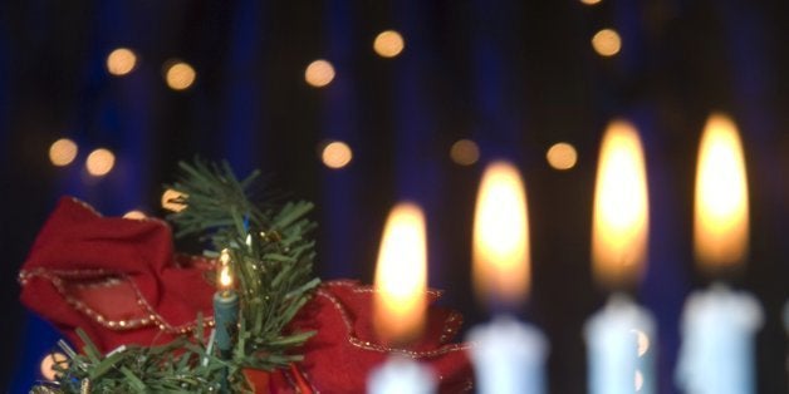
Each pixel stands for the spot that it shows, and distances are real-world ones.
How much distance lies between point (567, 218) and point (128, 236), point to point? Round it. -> 4 inches
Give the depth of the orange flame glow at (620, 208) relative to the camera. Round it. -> 11 inches
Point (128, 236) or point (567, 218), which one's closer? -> Point (128, 236)
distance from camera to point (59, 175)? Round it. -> 11 inches
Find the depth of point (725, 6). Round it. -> 11 inches
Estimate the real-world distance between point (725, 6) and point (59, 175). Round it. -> 5 inches
